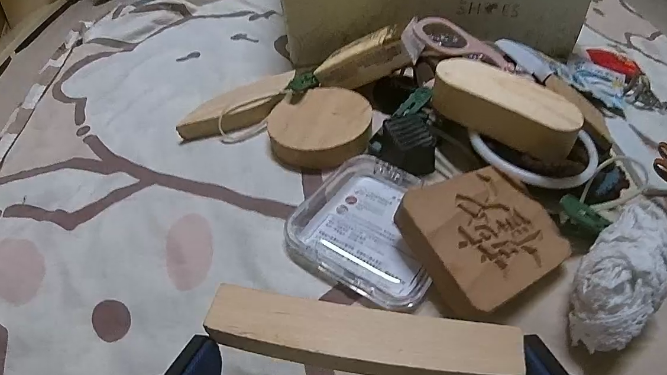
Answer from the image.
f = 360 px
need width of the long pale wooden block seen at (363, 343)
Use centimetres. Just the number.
1.9
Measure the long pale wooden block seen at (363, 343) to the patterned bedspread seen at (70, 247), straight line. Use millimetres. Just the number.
190
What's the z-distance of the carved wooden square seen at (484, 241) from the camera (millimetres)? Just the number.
152
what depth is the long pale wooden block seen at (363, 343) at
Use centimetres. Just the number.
9.9
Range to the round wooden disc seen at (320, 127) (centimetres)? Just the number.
21.1
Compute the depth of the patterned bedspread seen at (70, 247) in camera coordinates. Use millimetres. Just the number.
167
